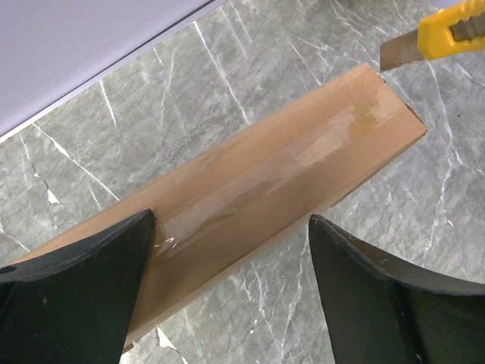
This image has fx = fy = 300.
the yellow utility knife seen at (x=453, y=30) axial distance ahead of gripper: 6.5 centimeters
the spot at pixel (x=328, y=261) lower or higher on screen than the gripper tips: lower
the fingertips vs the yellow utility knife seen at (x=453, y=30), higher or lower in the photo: lower
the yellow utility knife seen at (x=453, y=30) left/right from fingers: right: 10.6 centimeters
